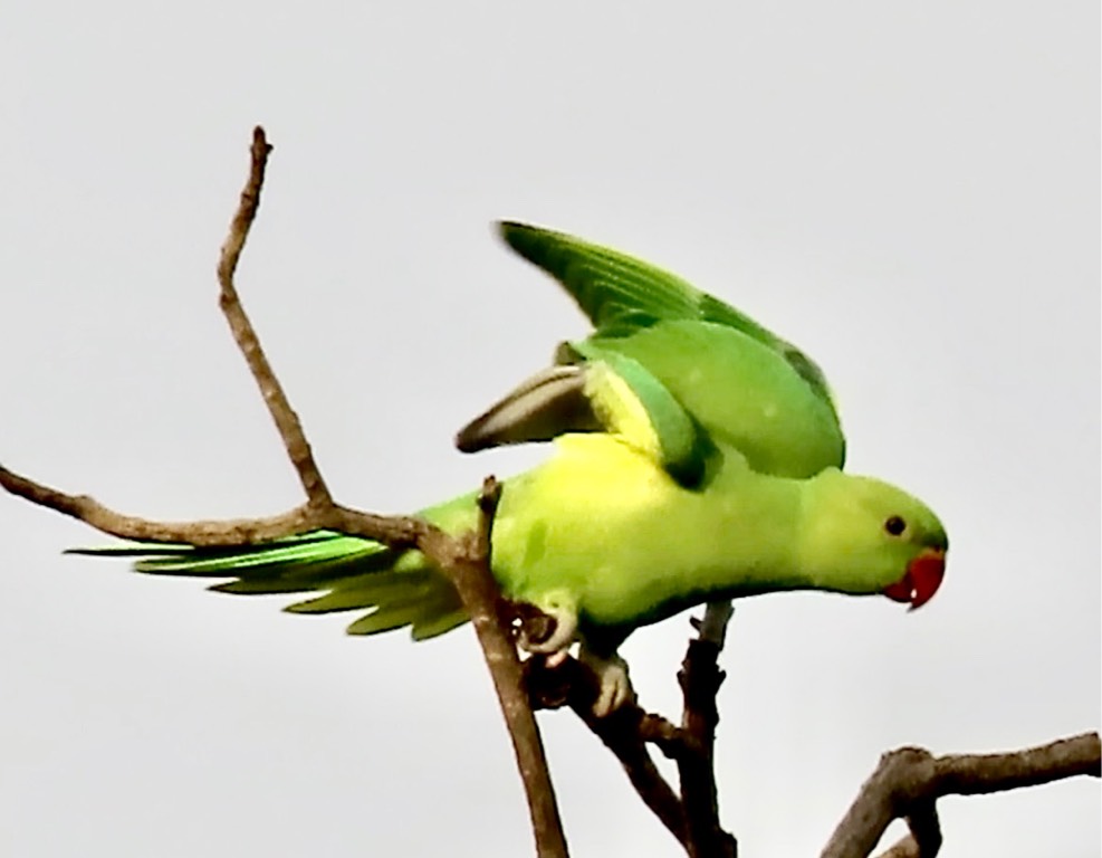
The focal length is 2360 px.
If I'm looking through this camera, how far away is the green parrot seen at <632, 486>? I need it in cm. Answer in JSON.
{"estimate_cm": 94}
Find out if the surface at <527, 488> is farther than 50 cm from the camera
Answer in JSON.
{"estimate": true}
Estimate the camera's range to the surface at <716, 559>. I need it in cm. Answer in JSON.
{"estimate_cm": 93}
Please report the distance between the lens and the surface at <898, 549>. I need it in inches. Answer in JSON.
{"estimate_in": 38}
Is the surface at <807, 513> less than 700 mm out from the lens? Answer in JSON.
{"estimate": false}
